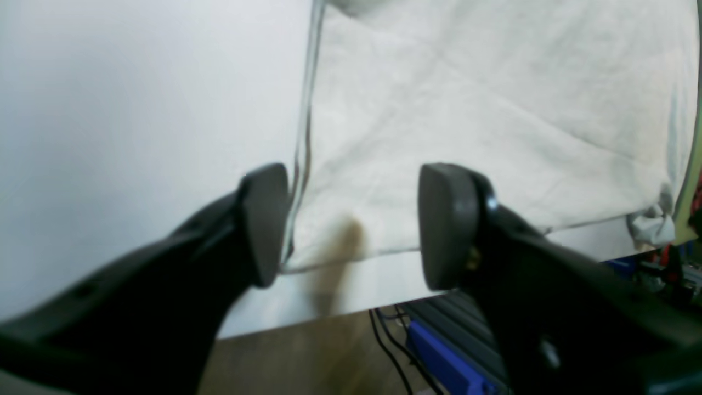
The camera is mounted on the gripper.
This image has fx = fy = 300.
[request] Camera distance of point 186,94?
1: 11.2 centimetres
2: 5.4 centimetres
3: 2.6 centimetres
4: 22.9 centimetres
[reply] 1
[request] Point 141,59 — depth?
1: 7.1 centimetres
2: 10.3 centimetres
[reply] 2
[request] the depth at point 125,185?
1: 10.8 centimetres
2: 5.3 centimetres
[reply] 1
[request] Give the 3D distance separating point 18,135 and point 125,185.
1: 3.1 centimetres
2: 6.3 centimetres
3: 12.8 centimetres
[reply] 1
